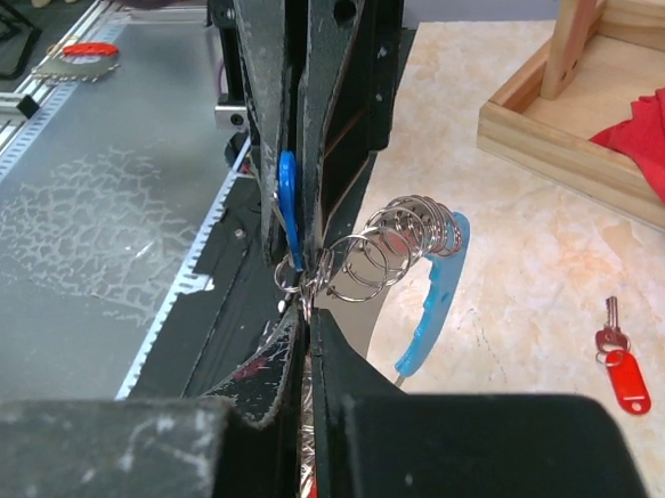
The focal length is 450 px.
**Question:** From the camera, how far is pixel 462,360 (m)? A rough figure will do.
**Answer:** 0.37 metres

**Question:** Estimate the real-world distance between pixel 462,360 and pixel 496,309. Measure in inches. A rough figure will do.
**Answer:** 2 inches

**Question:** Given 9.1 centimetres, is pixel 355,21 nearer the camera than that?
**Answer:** No

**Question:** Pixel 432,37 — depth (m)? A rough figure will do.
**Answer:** 0.61 metres

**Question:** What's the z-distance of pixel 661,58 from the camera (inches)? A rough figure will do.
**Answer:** 20 inches

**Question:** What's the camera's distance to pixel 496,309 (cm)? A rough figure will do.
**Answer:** 39 centimetres

